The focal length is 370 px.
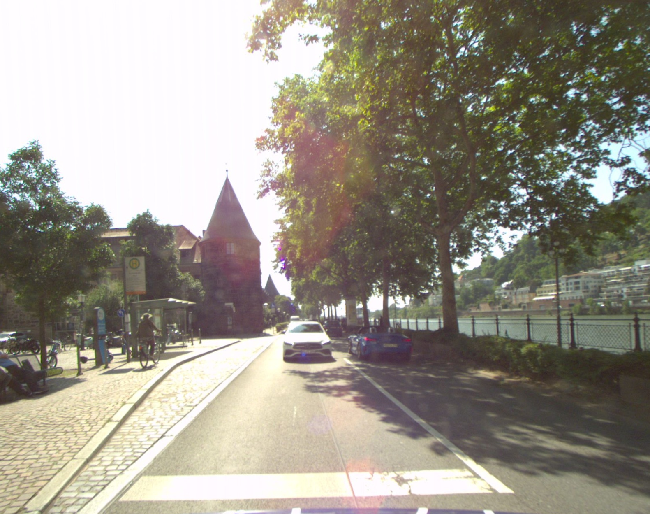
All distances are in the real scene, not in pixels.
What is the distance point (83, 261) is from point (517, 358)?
482 inches

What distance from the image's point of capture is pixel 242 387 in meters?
8.79

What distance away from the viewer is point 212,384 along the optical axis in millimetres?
8953

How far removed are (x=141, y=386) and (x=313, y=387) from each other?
405 cm

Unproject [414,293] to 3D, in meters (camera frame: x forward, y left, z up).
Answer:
(36.22, -8.27, -3.59)

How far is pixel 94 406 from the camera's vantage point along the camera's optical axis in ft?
20.1

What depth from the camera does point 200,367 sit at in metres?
12.3

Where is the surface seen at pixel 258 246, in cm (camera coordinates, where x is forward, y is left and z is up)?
(4897, 887, 120)

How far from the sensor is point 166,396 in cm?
743

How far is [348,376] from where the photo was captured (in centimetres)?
1038

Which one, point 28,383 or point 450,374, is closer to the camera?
point 28,383

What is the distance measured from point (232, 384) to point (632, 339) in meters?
11.4

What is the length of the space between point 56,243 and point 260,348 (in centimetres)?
1181

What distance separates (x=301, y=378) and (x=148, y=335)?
4.89 metres

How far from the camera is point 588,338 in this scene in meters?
13.0

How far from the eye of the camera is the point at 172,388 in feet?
27.8

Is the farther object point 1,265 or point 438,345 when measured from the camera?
point 438,345

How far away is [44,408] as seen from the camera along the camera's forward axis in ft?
20.0

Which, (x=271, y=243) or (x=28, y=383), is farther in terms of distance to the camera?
(x=271, y=243)

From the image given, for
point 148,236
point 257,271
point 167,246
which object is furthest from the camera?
point 257,271

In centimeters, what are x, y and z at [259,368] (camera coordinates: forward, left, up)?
(1223, 228, -379)

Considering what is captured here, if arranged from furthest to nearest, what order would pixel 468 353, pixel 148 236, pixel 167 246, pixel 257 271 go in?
1. pixel 257 271
2. pixel 167 246
3. pixel 148 236
4. pixel 468 353

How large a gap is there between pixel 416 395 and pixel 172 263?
106 ft
